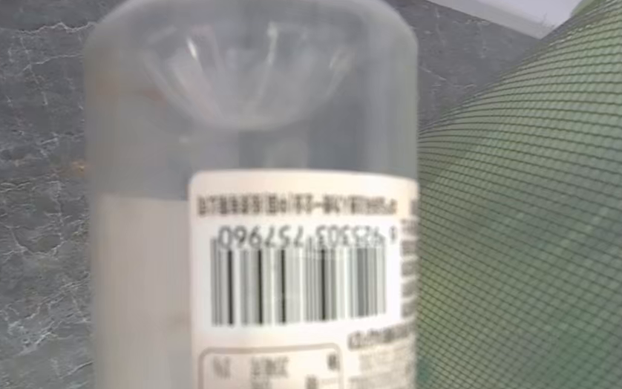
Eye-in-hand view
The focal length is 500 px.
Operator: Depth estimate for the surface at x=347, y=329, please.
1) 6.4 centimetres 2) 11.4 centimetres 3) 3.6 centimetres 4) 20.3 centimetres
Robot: 1)
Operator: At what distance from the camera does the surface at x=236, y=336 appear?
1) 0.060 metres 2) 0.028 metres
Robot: 1)
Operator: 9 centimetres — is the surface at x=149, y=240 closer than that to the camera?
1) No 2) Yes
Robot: 2)
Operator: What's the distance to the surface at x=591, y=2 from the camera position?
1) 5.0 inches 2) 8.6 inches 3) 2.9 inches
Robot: 2)
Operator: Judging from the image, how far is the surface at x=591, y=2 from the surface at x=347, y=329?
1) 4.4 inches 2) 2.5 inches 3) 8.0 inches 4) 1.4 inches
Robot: 3)
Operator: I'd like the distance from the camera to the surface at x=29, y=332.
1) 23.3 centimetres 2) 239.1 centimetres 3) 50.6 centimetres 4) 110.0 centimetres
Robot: 1)
